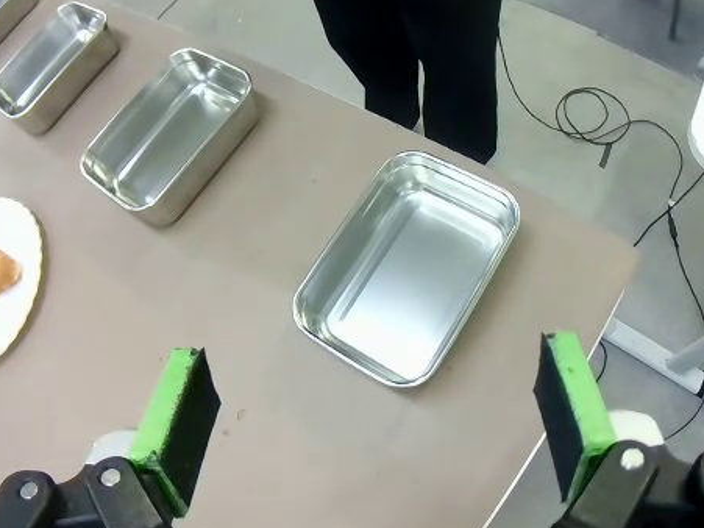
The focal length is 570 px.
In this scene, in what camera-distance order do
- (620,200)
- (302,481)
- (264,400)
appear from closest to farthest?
(302,481) → (264,400) → (620,200)

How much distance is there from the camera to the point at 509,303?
47.0 cm

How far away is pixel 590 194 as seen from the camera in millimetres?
1444

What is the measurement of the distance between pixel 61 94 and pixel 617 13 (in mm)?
1785

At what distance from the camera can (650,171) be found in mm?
1437

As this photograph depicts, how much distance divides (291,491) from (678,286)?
124.8cm

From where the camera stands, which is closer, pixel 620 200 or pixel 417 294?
pixel 417 294

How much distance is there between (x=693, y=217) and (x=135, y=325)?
143.2cm

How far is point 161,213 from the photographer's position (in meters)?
0.529

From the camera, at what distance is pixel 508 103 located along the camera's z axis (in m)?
1.605

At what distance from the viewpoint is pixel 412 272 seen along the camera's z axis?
0.496 meters

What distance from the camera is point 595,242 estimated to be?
476 mm

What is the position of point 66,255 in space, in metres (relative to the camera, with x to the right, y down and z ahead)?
(-0.316, -0.006, 0.570)

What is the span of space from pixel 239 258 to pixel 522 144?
1.225m

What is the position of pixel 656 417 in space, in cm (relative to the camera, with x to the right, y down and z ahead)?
(73.2, 38.0, 119.6)

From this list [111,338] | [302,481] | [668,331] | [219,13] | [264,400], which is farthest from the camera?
[219,13]

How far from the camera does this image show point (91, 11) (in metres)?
0.646

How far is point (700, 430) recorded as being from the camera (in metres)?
1.151

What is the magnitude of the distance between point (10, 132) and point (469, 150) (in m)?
1.001

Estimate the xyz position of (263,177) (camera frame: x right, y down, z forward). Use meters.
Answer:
(-0.090, -0.087, 0.559)

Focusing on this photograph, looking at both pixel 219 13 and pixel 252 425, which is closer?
pixel 252 425

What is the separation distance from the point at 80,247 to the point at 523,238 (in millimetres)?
459
